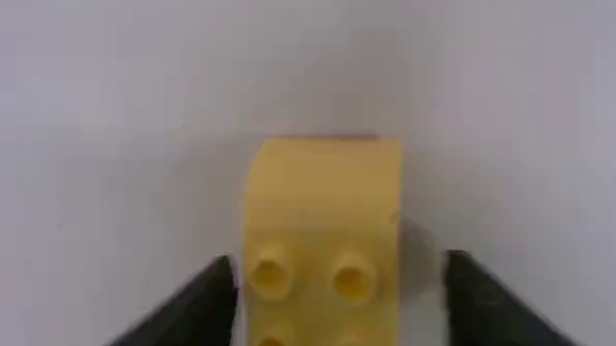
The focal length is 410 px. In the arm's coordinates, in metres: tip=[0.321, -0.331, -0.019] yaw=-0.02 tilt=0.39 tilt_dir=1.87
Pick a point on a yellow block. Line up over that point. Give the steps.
Yellow block: pixel (321, 187)
Going straight down, the gripper lands at: (341, 275)
Offset right in the image: about -0.001 m
Offset up in the image: about 0.027 m
Image right, in the arm's axes = (cos(yaw), sin(yaw)) = (cos(-0.02), sin(-0.02)) = (1.000, -0.020)
Image up, in the arm's axes = (-sin(yaw), cos(yaw)) = (0.020, 1.000)
Move = offset right * image right + offset up * image up = -0.001 * (1.000, -0.020) + 0.027 * (0.020, 1.000) = (0.000, 0.027) m
Target = tip + move = (0.321, -0.331) + (0.000, 0.027) = (0.321, -0.304) m
Length of the move = sqrt(0.000^2 + 0.027^2) = 0.027 m
Lined up already (within 0.02 m)? 0.027 >= 0.02, so no
